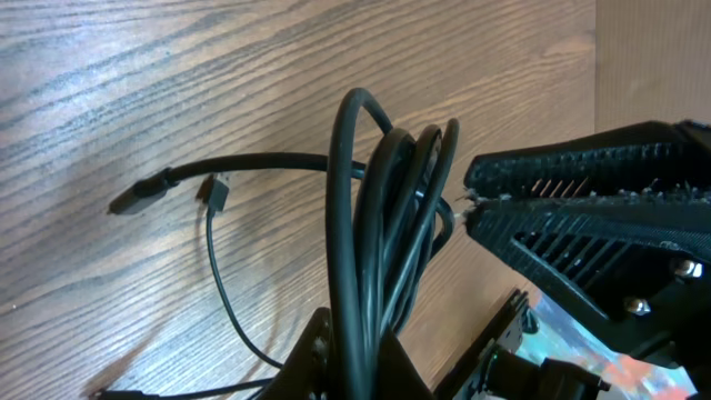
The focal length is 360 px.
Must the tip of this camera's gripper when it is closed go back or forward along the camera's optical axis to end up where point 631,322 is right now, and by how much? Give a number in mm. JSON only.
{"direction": "forward", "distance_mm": 32}

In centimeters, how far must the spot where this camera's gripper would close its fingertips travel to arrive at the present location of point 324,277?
24.2

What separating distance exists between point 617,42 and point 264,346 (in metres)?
0.838

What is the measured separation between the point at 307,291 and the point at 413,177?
249 millimetres

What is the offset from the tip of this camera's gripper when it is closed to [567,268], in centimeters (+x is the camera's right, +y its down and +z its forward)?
(7.8, -0.9, 3.5)

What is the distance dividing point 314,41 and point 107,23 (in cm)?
14.3

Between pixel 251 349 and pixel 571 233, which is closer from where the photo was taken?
pixel 571 233

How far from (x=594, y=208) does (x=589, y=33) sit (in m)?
0.765

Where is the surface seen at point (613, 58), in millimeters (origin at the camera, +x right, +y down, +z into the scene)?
(519, -287, 721)

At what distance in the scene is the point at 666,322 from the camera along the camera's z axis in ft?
0.399

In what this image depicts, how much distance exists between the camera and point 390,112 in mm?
361

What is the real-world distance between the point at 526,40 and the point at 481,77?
135 mm

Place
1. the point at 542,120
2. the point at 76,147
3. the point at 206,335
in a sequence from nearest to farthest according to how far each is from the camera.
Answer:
1. the point at 76,147
2. the point at 206,335
3. the point at 542,120

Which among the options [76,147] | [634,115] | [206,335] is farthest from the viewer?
[634,115]

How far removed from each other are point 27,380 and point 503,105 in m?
0.553

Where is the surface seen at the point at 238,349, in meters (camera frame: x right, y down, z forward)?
(-0.094, 0.118, 0.284)

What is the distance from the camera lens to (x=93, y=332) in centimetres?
21.7

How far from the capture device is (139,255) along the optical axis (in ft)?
0.749

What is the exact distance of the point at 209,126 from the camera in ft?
0.808

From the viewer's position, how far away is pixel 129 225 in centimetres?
22.2

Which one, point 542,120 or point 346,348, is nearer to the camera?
point 346,348

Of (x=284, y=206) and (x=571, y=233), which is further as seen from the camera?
(x=284, y=206)

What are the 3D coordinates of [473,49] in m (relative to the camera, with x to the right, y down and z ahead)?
(0.145, -0.187, 0.444)

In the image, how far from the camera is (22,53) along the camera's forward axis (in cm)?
18.1

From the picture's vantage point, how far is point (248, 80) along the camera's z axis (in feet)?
0.853

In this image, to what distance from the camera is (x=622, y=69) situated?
718 mm

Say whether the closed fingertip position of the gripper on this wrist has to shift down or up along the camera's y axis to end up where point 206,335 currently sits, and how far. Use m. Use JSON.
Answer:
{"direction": "down", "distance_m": 0.065}
